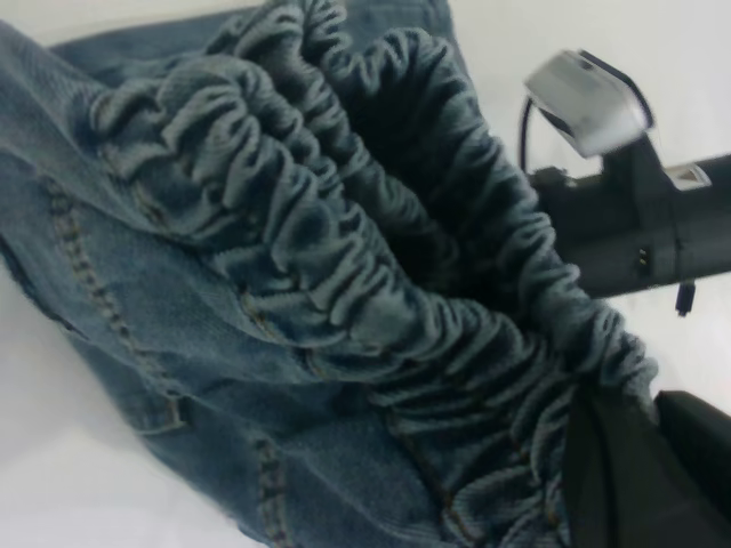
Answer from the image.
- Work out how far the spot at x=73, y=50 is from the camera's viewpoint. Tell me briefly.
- Looks like 299 millimetres.
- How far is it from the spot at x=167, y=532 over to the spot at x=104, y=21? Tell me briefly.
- Just about 236 millimetres.
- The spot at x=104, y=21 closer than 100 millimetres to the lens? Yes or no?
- No.
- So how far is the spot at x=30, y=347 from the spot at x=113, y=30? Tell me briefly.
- approx 142 millimetres
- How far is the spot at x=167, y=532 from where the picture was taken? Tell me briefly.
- Looks like 331 millimetres.
